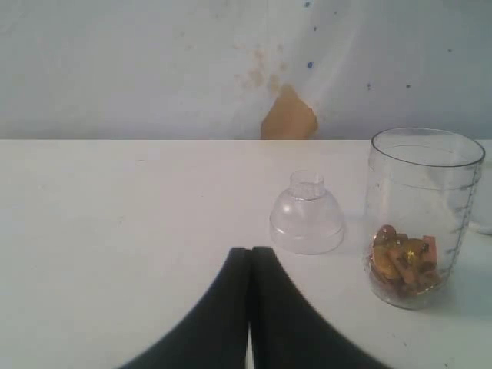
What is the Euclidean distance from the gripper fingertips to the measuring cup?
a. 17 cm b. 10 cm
a
